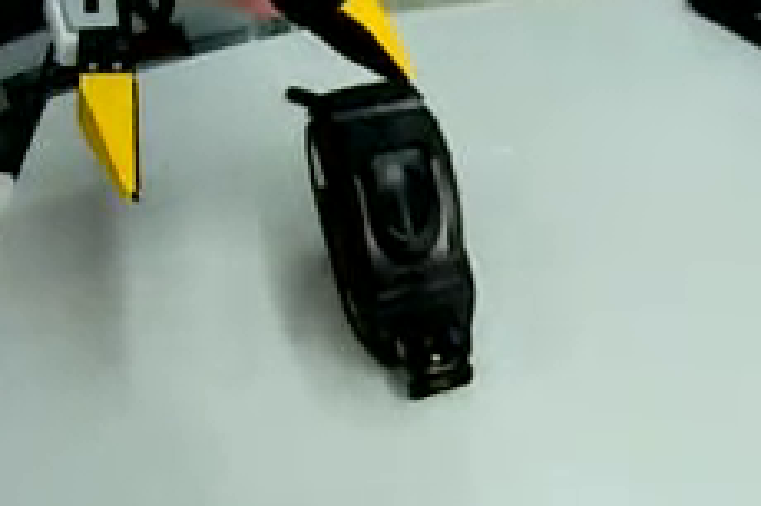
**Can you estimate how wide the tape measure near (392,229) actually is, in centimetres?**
4.8 cm

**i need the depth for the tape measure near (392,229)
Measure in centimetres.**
22.6 cm

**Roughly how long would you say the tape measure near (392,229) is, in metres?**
0.109 m

